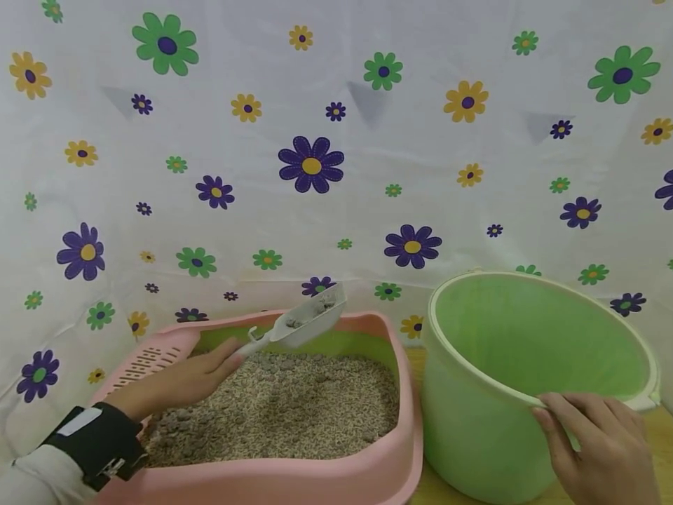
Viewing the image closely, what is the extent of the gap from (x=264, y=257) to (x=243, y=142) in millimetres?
218

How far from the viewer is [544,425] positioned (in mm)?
324

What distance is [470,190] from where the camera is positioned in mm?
550

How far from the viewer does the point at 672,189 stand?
1.670ft

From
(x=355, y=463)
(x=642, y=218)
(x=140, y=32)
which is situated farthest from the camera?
(x=642, y=218)

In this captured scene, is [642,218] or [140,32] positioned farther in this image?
[642,218]

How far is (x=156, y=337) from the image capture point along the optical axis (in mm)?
631

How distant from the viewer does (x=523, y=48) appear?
1.424 feet

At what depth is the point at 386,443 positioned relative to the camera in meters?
0.403

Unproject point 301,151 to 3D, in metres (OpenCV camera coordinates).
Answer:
(-0.050, -0.163, 0.525)

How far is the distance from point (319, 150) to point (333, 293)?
0.753 feet

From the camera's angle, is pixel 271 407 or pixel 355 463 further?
pixel 271 407

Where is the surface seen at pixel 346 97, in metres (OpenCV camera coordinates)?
(0.014, -0.230, 0.479)

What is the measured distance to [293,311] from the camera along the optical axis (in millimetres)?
516

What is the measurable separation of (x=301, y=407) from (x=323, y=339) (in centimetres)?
13.3

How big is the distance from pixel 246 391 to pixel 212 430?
8.4 cm

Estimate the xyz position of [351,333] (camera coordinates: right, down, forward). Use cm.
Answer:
(2.8, 16.9, 66.9)

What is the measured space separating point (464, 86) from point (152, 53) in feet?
1.315

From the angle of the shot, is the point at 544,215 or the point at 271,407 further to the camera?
the point at 271,407

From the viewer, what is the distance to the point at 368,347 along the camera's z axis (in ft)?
2.239

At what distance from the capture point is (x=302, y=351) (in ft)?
2.311

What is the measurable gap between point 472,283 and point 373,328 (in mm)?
207

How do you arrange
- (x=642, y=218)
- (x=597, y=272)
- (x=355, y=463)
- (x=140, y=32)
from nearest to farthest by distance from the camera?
(x=355, y=463) < (x=140, y=32) < (x=642, y=218) < (x=597, y=272)
